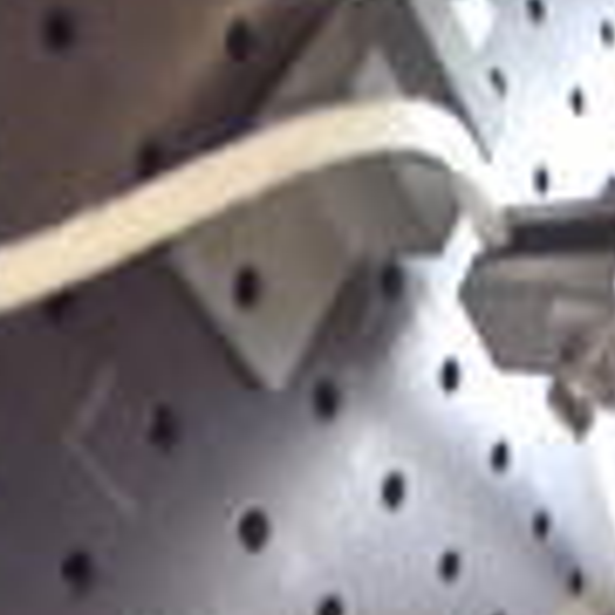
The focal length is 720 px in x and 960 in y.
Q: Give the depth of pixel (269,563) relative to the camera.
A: About 13.9 centimetres.
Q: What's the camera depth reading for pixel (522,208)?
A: About 13.4 centimetres.
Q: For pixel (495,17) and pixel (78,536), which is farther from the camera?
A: Pixel (495,17).
